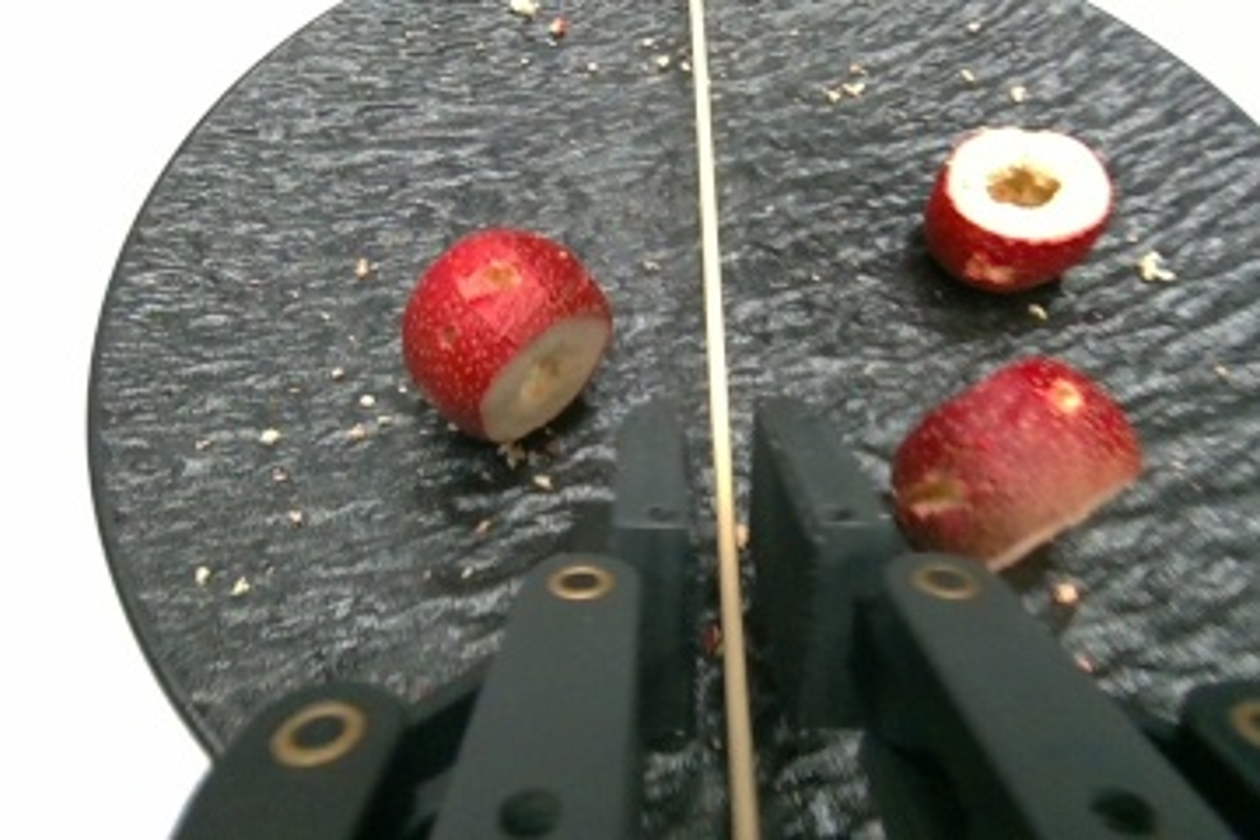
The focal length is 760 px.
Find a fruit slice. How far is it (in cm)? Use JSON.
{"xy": [1020, 208], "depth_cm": 13.2}
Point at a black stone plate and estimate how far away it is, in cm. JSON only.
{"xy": [421, 127], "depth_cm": 15.1}
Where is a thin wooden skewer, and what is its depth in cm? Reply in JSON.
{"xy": [736, 673], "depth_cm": 8.5}
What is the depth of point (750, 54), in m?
0.168
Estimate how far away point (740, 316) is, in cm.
13.8
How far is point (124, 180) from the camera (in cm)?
16.5
